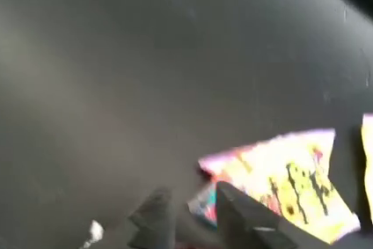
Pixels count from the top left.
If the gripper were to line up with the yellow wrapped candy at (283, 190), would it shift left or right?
Right.
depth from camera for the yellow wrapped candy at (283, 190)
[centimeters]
17.1 cm.
